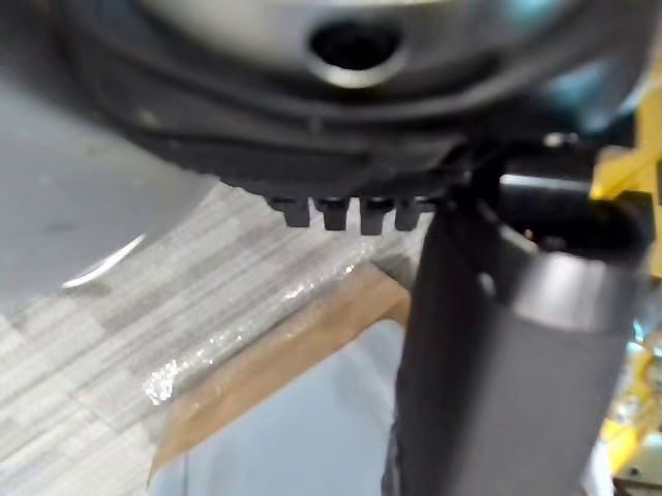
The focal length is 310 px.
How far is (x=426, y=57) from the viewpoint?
42 mm

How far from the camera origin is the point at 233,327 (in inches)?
27.57

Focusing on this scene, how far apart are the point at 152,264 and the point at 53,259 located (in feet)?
1.644

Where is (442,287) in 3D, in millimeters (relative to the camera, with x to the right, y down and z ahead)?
(17, 4, 54)

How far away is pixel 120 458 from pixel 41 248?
2.700 feet

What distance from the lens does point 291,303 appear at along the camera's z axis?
71.4 centimetres

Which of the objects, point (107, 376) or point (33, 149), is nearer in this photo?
point (33, 149)

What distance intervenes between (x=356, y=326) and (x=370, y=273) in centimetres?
14.9

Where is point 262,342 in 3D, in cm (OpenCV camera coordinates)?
(-17.8, 16.7, 66.5)

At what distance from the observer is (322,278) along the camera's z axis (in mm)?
729

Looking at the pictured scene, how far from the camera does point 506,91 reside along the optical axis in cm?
4.4

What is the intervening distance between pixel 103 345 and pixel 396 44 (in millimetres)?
784

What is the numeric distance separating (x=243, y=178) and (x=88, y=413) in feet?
2.830

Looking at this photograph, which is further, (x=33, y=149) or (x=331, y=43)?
(x=33, y=149)

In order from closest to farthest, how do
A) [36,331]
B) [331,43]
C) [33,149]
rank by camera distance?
[331,43]
[33,149]
[36,331]

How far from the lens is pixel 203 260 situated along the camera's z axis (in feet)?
2.069

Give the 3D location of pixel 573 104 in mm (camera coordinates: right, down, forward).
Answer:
(33, -23, 44)

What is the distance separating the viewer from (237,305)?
2.250 ft

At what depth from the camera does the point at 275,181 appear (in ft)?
0.209

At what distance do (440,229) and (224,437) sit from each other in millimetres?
524

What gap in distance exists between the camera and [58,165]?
105mm

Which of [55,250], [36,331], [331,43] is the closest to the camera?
[331,43]

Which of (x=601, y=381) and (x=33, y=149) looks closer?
(x=601, y=381)
